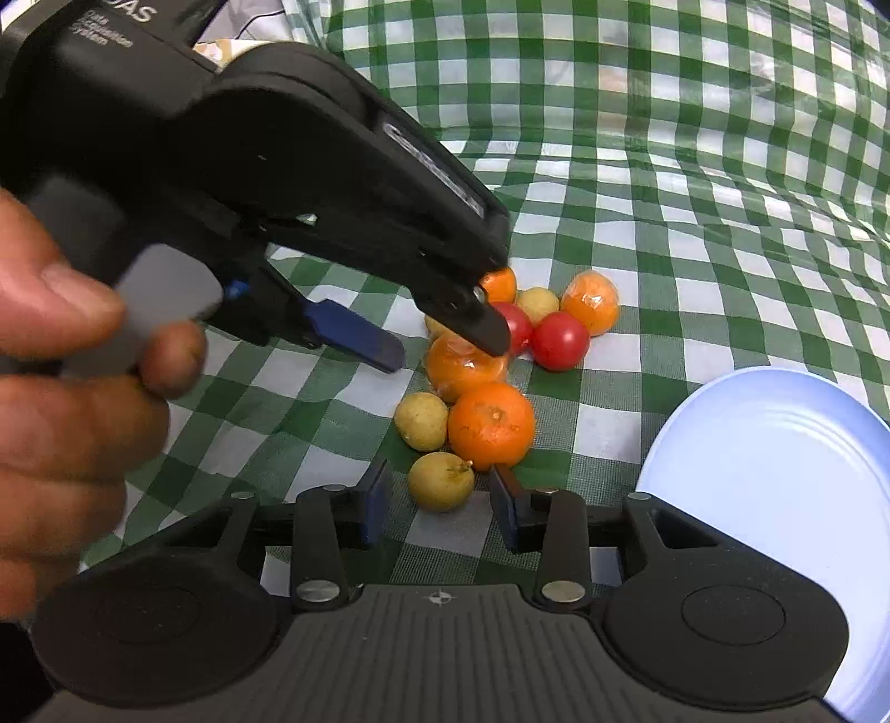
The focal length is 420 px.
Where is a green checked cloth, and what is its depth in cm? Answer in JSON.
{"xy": [700, 152], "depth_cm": 36.6}
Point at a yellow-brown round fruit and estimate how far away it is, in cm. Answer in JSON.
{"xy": [539, 302], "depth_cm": 23.6}
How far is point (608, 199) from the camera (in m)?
0.329
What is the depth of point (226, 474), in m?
0.191
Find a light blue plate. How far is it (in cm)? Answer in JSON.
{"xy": [771, 455], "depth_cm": 15.8}
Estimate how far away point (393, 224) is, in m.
0.092
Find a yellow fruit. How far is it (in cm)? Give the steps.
Pixel: (421, 415)
Endpoints: (394, 422), (446, 422)
Size in pixels = 446 - 394 = 52 px
Physical size ≈ 2.5 cm
Depth = focal length * physical size / size in pixels = 420 * 2.5 / 52 = 20.2 cm
